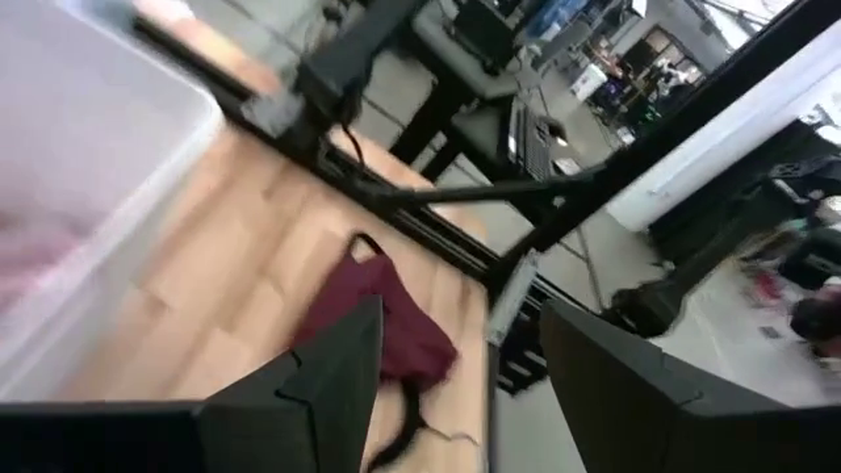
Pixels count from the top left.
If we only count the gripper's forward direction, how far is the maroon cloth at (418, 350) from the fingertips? approx. 319 millimeters
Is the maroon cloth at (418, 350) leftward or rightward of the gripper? left
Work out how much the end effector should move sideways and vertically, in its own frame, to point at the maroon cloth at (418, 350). left: 17 millimeters, down: 227 millimeters
